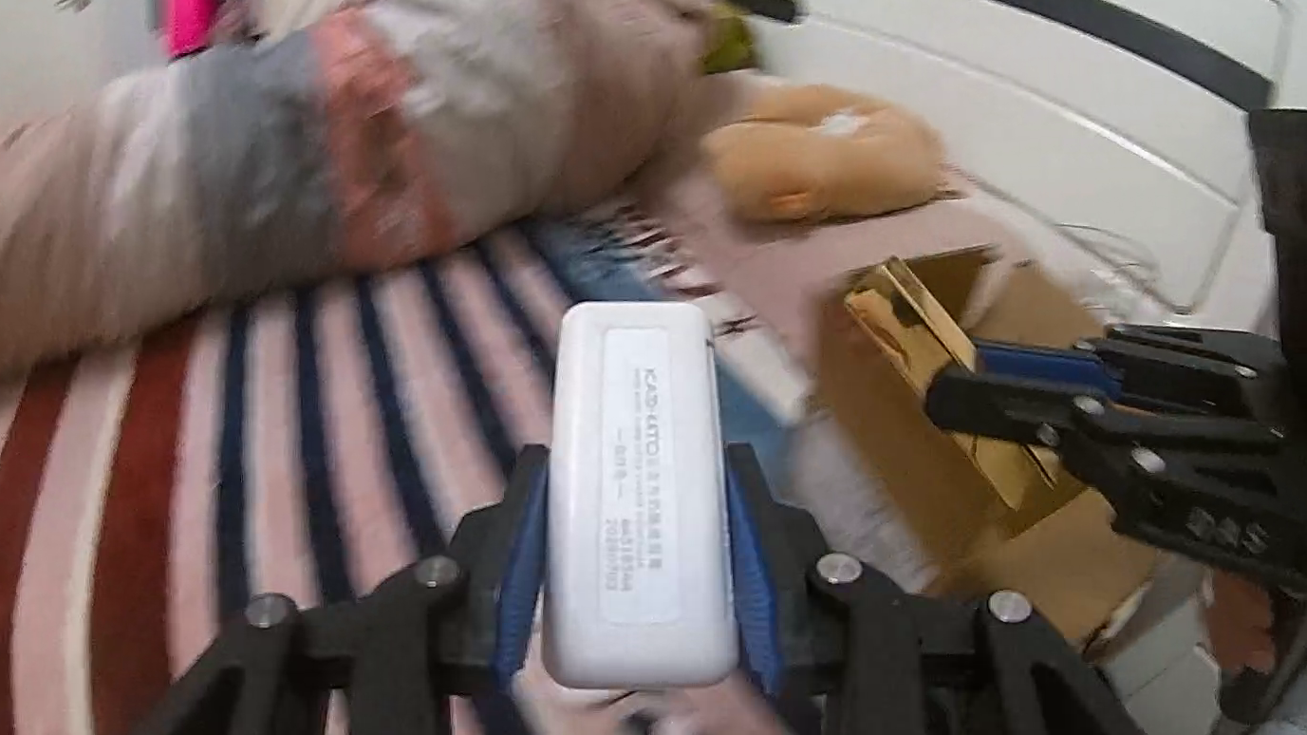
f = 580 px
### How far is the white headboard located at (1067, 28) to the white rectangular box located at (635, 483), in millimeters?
820 mm

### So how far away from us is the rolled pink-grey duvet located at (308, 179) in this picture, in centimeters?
47.2 cm

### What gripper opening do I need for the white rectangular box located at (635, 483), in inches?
1.3 in

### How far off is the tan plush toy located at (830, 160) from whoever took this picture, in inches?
21.9 in

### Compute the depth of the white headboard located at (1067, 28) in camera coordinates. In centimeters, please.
54.0 cm

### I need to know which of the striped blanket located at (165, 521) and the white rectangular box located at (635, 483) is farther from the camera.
the striped blanket

